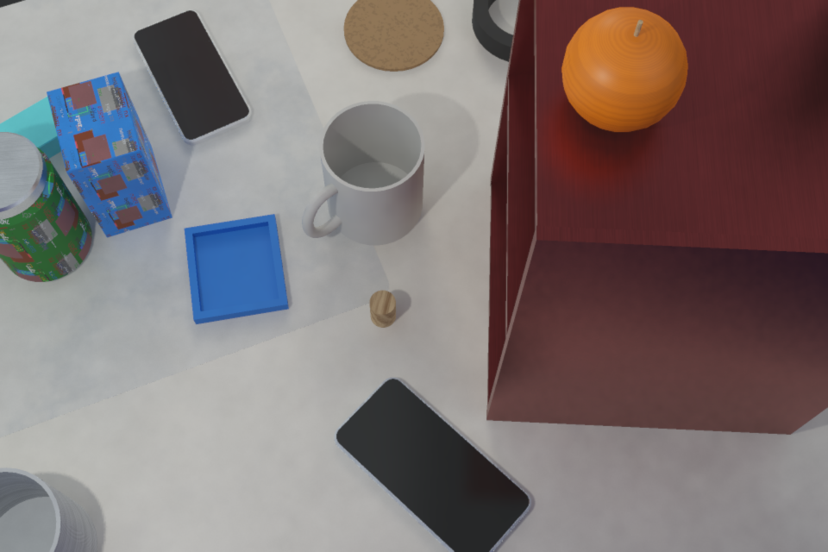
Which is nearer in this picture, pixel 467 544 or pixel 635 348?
pixel 635 348

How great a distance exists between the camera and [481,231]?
0.907m

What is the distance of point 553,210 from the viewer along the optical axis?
52.6 centimetres

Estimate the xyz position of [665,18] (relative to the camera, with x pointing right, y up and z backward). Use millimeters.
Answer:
(147, 150, -578)

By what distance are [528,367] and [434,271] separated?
0.207 m

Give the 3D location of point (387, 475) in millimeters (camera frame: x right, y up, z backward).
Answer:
(-21, -162, -807)

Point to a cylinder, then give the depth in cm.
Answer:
(382,309), 84.1 cm

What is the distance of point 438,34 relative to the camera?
99.1 centimetres

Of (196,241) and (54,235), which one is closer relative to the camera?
(54,235)

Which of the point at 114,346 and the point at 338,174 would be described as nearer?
the point at 114,346

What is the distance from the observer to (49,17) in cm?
100.0

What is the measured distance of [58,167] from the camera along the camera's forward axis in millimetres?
930

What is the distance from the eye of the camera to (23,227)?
788 mm

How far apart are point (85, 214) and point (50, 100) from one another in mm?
127

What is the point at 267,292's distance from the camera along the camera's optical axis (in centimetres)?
87.7

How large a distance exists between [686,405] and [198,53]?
0.567 meters

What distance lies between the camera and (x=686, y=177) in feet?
1.756

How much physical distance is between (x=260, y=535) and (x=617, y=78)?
48.2 centimetres

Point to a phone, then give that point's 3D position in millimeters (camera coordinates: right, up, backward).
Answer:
(432,469), at (15, -158, -809)
